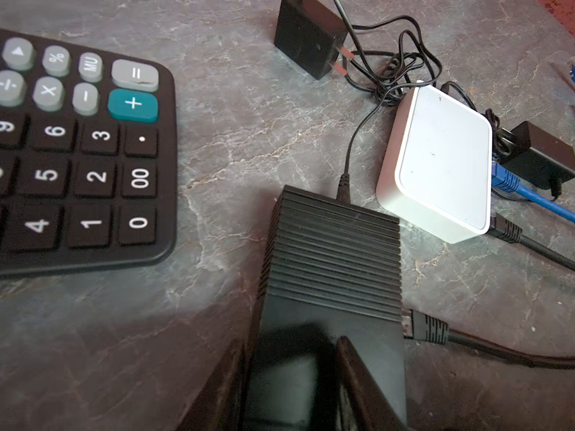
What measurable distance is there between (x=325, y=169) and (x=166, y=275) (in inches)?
4.44

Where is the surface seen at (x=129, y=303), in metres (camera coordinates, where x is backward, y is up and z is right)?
(-0.111, -0.037, -0.071)

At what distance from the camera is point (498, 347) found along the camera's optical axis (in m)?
0.144

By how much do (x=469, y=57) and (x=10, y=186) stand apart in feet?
1.345

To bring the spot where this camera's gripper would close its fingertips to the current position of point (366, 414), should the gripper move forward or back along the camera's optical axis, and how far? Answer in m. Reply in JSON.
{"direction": "back", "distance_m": 0.033}

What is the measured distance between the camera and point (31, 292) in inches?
4.10

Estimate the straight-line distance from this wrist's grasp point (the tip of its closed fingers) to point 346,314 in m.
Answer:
0.028

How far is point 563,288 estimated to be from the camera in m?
0.179

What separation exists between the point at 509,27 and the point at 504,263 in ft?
1.240

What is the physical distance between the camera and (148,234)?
0.109 metres

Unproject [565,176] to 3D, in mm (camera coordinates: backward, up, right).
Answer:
(-203, 31, 236)

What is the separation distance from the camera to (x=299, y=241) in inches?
4.29

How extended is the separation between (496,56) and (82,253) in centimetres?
45.2

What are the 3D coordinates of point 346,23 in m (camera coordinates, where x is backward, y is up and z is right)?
(-0.176, 0.131, 0.043)

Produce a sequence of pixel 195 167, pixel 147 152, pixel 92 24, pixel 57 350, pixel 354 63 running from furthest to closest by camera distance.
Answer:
pixel 354 63 > pixel 92 24 > pixel 195 167 > pixel 147 152 > pixel 57 350

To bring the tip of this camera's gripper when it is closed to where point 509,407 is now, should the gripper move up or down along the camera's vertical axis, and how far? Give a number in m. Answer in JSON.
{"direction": "down", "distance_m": 0.050}

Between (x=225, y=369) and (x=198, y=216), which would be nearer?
(x=225, y=369)

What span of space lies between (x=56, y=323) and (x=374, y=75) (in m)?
0.238

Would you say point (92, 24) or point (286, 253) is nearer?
point (286, 253)

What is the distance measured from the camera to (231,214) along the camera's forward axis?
0.455 feet

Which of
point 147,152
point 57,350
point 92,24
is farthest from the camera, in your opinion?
point 92,24

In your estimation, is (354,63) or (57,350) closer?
(57,350)

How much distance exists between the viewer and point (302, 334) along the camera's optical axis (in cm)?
9.4

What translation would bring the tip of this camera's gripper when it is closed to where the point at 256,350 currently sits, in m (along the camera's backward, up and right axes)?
(0.006, 0.005, -0.012)

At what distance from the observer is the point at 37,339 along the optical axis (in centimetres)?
9.9

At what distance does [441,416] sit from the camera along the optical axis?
0.408ft

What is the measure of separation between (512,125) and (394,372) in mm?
285
